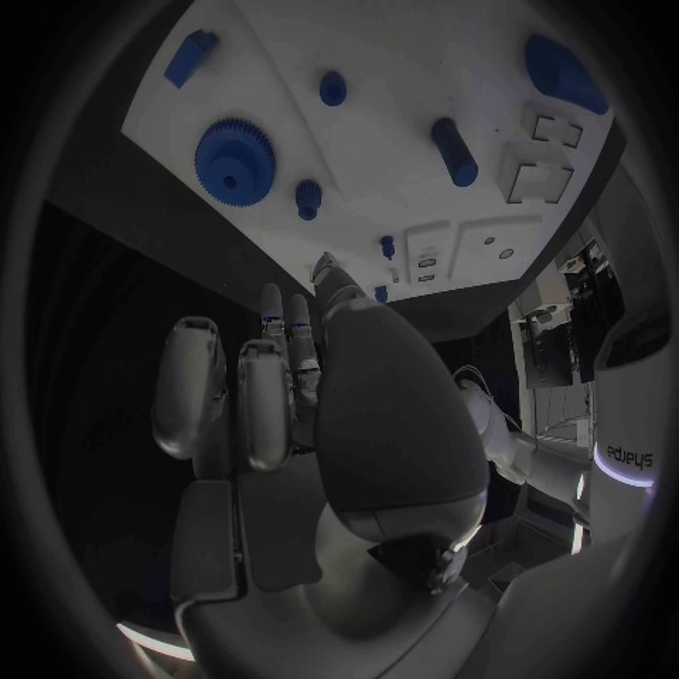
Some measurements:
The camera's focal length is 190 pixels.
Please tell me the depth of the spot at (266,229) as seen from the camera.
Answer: 18.1 centimetres
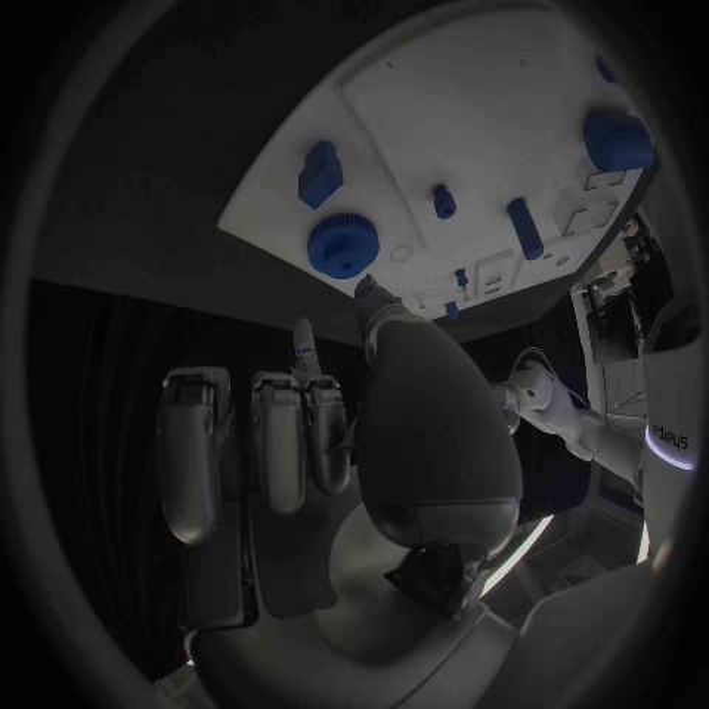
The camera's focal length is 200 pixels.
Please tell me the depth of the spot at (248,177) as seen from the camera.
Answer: 9.3 centimetres
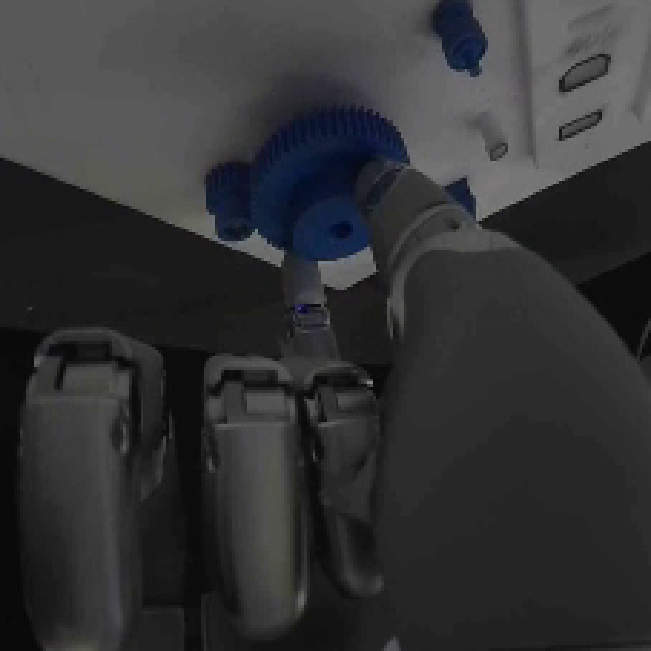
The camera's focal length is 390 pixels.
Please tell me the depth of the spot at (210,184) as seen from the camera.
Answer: 15.0 centimetres
